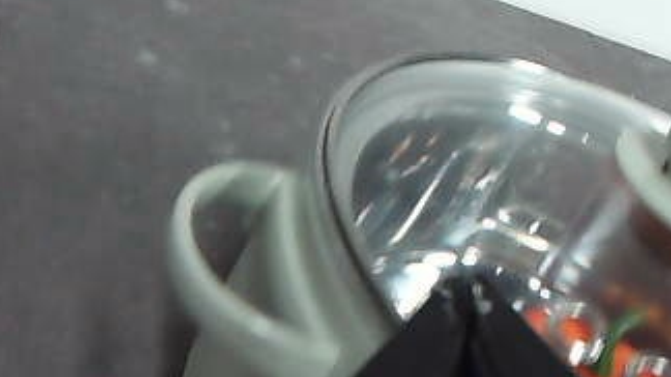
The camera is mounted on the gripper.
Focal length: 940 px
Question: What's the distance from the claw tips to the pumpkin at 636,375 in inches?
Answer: 9.3

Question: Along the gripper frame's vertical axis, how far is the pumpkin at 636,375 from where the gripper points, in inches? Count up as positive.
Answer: -5.5

